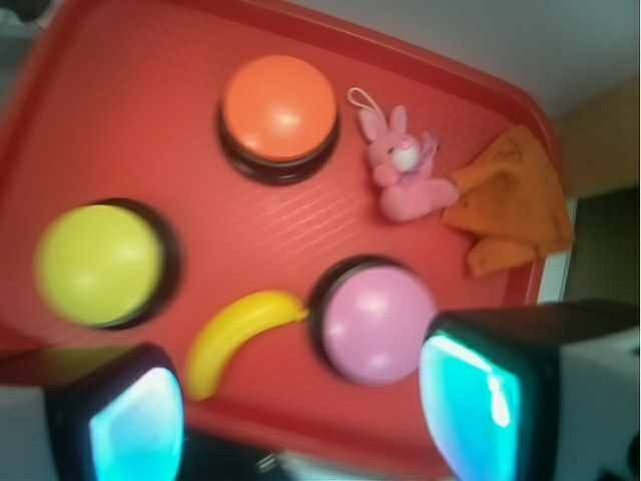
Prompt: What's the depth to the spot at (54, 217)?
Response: ~21.9 centimetres

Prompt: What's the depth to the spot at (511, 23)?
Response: ~19.8 centimetres

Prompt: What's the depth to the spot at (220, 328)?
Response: ~21.0 centimetres

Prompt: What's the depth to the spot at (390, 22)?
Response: ~23.3 centimetres

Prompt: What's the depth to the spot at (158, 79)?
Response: ~23.5 centimetres

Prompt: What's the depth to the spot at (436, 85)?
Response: ~25.6 centimetres

